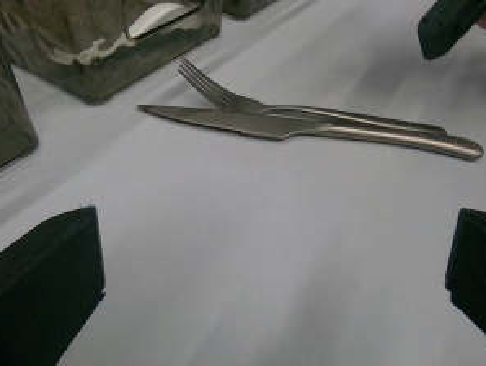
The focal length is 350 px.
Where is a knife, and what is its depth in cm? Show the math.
Location: (269, 126)
Edges: (151, 114), (482, 149)
Span in the image = √((482 − 151)² + (149 − 114)²) = 333 px
Real span ≈ 22.0 cm
Distance from the camera = focal length × real span / span in the image = 350 × 22.0 / 333 = 23.1 cm
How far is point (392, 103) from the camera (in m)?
0.274
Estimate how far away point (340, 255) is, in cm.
17.7
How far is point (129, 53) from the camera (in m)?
0.233
